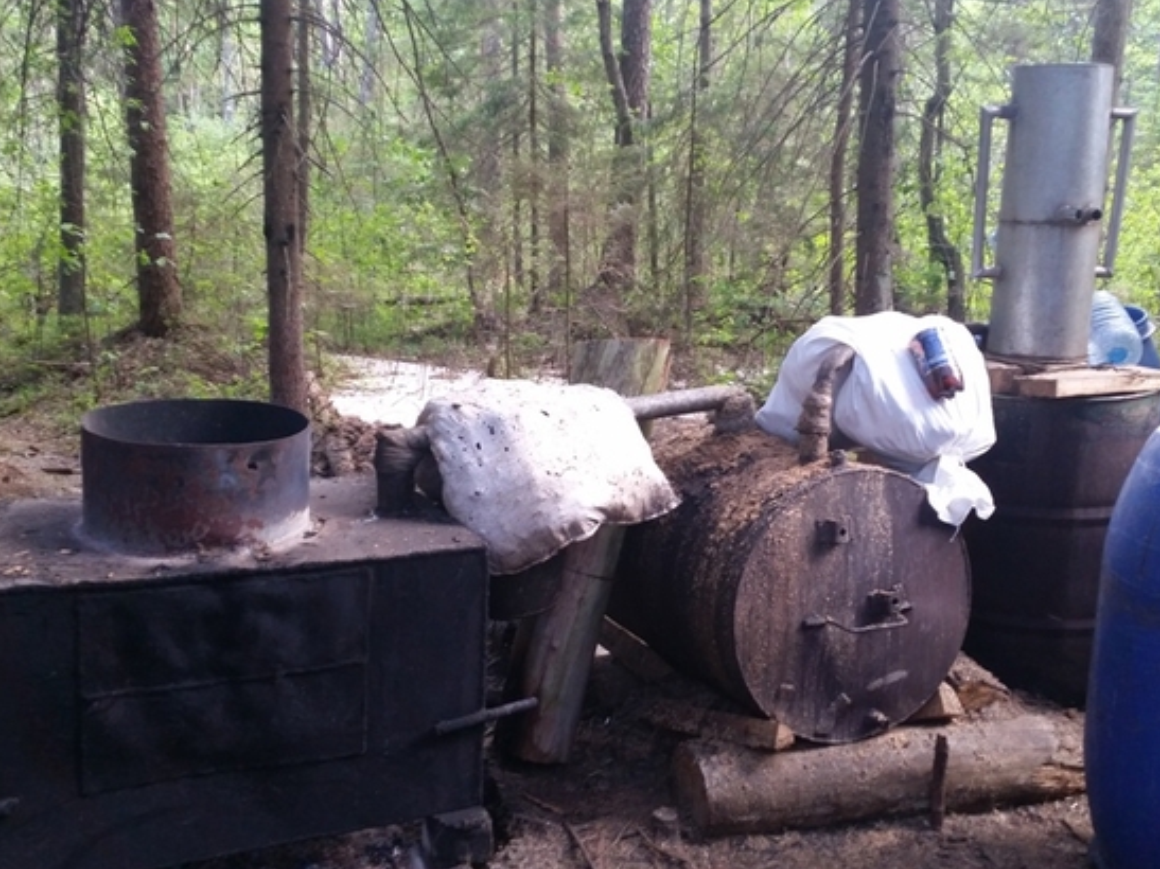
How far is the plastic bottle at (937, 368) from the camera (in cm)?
366.4
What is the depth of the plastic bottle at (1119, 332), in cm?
493.8
